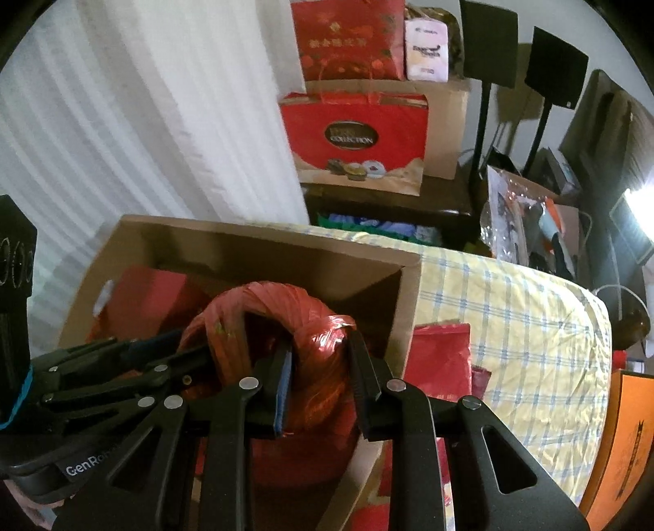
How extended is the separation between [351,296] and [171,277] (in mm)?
159

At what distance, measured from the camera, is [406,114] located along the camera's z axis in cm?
39.4

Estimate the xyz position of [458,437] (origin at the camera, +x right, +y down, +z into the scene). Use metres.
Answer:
(0.042, 0.051, 0.055)

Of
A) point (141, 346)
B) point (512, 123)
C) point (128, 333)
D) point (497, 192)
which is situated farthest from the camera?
point (512, 123)

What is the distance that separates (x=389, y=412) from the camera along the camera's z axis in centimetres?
6.7

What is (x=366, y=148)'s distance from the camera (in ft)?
1.629

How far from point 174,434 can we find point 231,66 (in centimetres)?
40.7

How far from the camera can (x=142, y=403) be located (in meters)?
0.062

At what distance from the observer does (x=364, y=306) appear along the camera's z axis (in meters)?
0.208

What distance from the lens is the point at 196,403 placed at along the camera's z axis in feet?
0.230

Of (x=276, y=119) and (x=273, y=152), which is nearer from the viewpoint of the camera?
(x=276, y=119)

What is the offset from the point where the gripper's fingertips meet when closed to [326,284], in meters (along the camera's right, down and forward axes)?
(0.004, -0.025, 0.073)

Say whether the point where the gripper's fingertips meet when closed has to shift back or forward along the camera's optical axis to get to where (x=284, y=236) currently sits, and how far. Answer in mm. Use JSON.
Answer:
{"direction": "forward", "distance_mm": 49}

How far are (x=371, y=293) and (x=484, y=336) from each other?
146 millimetres

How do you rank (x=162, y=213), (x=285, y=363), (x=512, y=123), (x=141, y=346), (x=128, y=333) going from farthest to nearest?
(x=512, y=123) > (x=162, y=213) > (x=128, y=333) > (x=141, y=346) > (x=285, y=363)

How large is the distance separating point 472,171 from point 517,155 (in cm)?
28.8

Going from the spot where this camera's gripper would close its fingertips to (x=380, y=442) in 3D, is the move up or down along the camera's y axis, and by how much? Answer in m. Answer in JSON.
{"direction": "down", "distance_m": 0.049}

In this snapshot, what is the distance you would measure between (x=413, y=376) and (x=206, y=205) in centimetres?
37.4

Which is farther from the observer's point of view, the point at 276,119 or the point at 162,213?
the point at 276,119

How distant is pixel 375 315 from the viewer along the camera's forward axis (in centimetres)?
21.4

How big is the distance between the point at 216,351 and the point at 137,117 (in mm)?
300

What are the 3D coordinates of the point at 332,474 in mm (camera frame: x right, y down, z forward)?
(10, 172, 160)

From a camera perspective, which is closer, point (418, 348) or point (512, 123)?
point (418, 348)

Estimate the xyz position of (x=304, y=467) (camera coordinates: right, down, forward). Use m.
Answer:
(-0.014, 0.168, 0.166)

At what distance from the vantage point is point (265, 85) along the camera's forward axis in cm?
33.0

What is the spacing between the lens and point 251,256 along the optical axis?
21.0cm

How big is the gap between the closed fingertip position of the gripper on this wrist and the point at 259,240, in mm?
94
